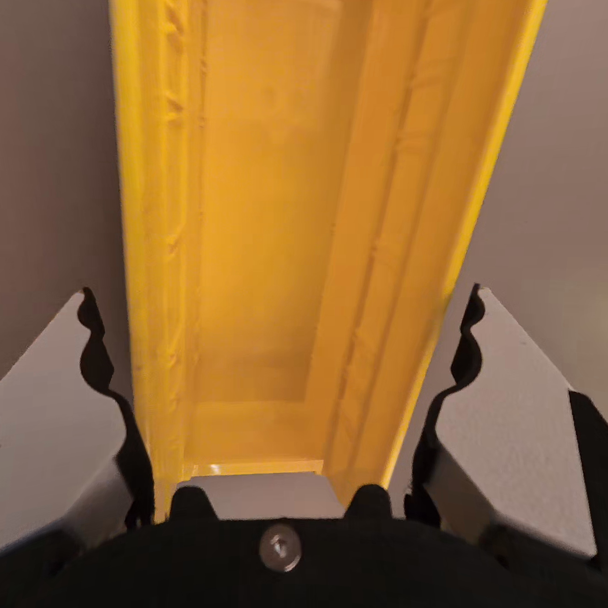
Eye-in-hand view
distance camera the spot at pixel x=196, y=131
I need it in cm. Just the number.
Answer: 16.3
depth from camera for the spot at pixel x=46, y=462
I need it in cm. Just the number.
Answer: 6.3
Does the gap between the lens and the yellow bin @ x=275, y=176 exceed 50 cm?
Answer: No
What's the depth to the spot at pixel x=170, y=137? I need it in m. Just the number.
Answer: 0.116
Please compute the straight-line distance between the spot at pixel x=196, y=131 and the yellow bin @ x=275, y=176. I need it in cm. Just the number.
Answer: 4.9
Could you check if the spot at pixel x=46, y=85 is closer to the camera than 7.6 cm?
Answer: No
